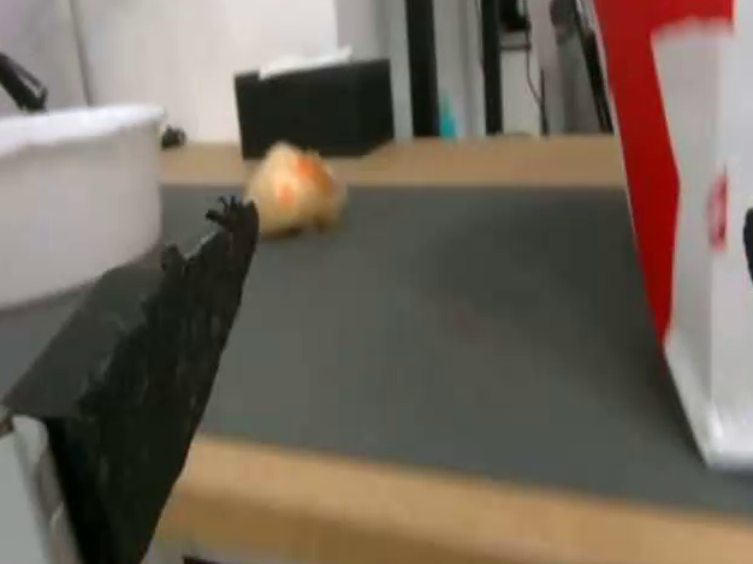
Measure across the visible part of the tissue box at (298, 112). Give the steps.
True span ≈ 22.5 cm
Edge pixels: (238, 117), (391, 105)
Span in the image = sqrt((391 - 238)^2 + (117 - 105)^2) = 153 px
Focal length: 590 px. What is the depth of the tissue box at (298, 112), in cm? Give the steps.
Distance from the camera = focal length * true span / span in the image = 590 * 22.5 / 153 = 86.8 cm
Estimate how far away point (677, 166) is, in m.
0.250
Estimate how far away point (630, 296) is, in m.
0.388
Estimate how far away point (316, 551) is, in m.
0.267
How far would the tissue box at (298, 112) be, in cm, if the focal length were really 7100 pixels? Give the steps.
Distance from the camera = focal length * true span / span in the image = 7100 * 22.5 / 153 = 1044.1 cm
